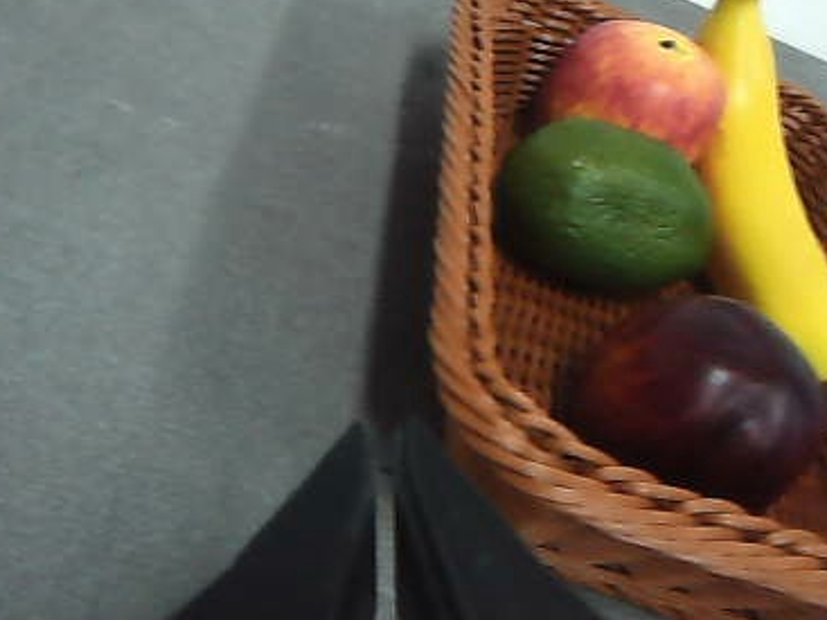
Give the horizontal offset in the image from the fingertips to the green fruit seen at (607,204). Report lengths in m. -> Right: 0.071 m
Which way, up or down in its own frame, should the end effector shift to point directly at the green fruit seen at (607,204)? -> Down
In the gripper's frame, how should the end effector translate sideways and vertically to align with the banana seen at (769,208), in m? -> Right: 0.144 m / down: 0.066 m
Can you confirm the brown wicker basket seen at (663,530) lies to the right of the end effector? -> Yep
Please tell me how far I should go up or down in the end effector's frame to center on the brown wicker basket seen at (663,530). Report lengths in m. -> Down: 0.071 m
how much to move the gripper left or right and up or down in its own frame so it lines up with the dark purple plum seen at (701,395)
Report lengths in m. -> Right: 0.080 m / down: 0.066 m
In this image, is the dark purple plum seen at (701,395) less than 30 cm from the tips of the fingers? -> Yep
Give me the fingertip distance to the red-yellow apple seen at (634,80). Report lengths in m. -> Approx. 0.286 m
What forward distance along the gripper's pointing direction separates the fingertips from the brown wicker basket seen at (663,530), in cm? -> Approx. 7.7 cm
